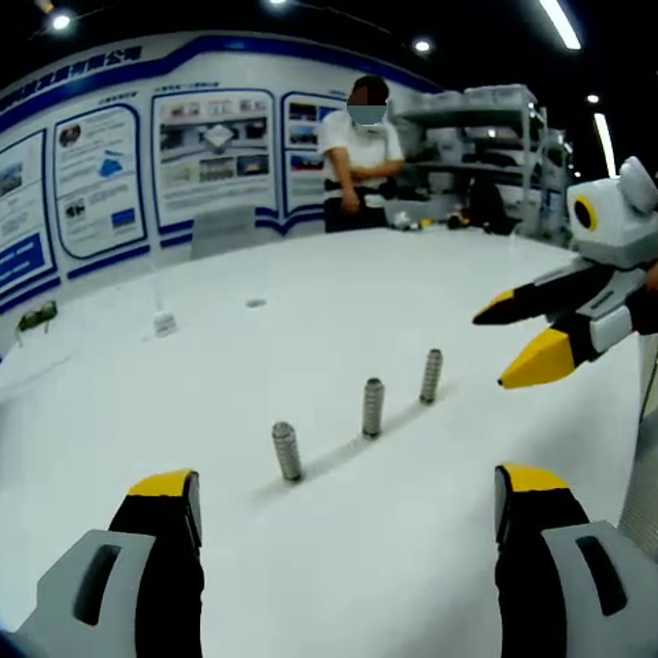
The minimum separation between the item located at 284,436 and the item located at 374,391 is 6.3 cm.
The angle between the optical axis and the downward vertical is 63 degrees.
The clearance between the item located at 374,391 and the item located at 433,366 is 6.4 cm.
